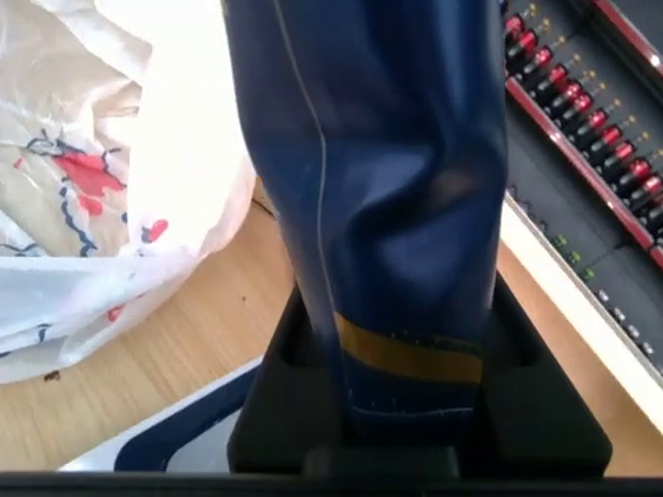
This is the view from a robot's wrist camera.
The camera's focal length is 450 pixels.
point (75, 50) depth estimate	0.341 meters.
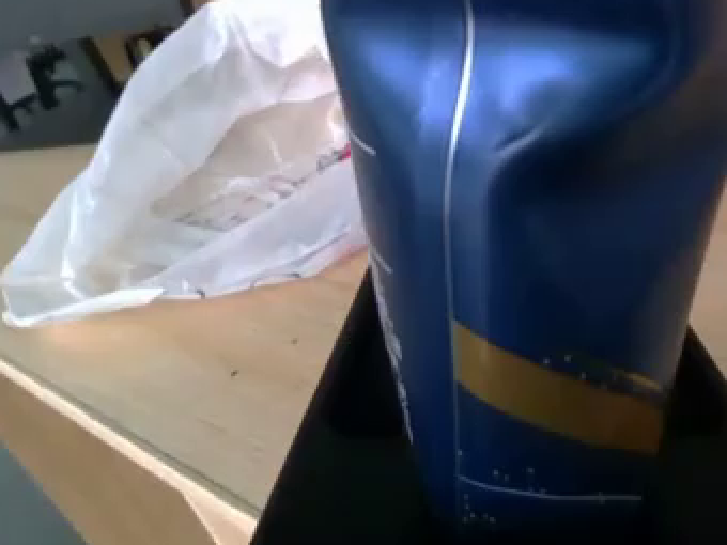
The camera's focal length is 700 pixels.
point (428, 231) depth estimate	0.054 meters.
